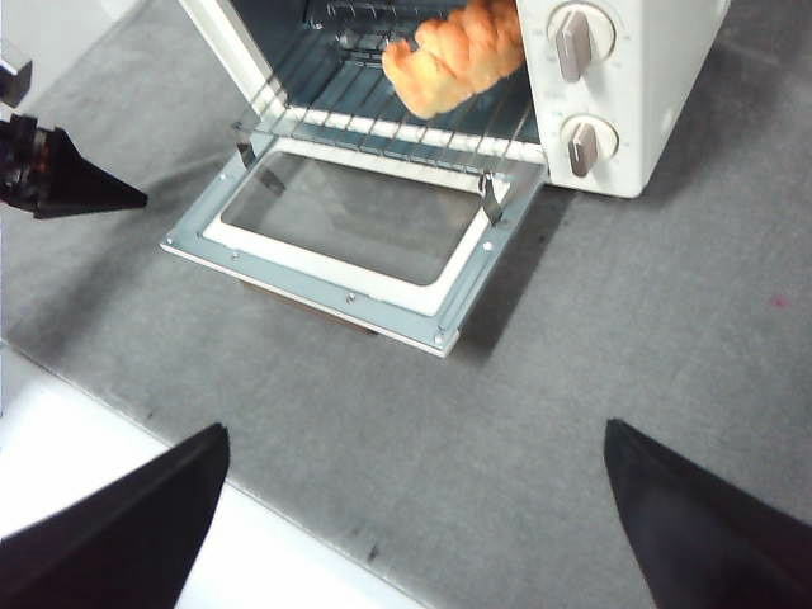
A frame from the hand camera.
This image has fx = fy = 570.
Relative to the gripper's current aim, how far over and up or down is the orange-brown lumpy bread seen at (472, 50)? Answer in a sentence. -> The offset is 0.037m to the right and 0.091m up.
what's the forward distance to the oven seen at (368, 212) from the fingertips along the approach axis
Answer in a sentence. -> That'd be 0.393m.
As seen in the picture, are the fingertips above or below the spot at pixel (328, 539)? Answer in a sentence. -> In the picture, the fingertips are above the spot at pixel (328, 539).
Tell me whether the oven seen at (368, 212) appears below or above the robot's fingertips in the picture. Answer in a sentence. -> The oven seen at (368, 212) appears above the robot's fingertips in the picture.
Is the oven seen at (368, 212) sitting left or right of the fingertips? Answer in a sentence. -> I'd say left.
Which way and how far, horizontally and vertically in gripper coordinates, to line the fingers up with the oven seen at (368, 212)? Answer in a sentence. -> The alignment correction needed for the oven seen at (368, 212) in the gripper's frame is 0.042m to the left and 0.036m down.
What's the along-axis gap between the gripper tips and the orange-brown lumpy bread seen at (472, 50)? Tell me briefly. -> About 0.312m along the axis.
